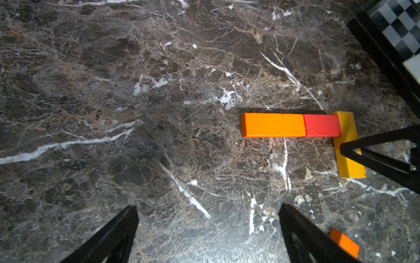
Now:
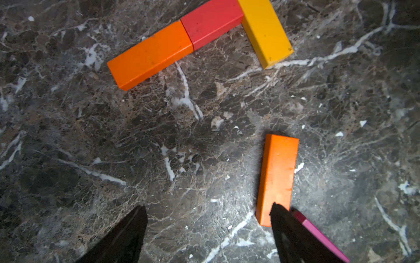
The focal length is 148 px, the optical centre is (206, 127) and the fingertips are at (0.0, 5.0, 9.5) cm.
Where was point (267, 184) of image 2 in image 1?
out of view
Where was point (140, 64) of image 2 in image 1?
[267, 128]
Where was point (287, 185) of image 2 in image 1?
out of view
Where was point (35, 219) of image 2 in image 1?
[102, 212]
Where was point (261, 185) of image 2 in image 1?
out of view
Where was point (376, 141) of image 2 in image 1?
out of view
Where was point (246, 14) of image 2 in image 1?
[343, 136]
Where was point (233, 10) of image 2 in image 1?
[336, 130]
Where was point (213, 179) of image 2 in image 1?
[283, 250]
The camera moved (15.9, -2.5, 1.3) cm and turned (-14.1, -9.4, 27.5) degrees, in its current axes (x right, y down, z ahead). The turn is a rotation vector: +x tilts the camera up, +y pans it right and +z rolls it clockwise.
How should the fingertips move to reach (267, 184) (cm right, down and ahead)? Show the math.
In image 1: out of view, so can't triangulate
Depth ≈ 15.3 cm
Right of the camera ≈ 6.4 cm
Down from the camera ≈ 5.5 cm
Offset = (right, down, depth) − fingertips = (6.4, 5.5, 15.3) − (0.0, 5.0, 9.5) = (6.4, 0.5, 5.8) cm
Between the fingers? no
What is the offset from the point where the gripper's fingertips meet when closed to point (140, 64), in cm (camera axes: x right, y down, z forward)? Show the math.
In image 1: (267, 128)
Lens distortion: small
With the camera's turn undone = (267, 128) rotated by (14.1, 9.4, -27.5) degrees = (284, 51)
Disparity in x = 284 − 140 = 144 px
Pixels from centre = 284 − 206 = 78 px
Depth = (focal length × move right − pixels from centre × move ahead) / disparity = (148 × 15.9 − 78 × 1.3) / 144 = (2353.2 − 101.4) / 144 = 2251.8 / 144 = 15.6 cm
Right of the camera ≈ -7.0 cm
Down from the camera ≈ -6.2 cm
Offset = (right, down, depth) − fingertips = (-7.0, -6.2, 15.6) − (0.0, 5.0, 9.5) = (-7.0, -11.2, 6.1) cm
Between the fingers? no
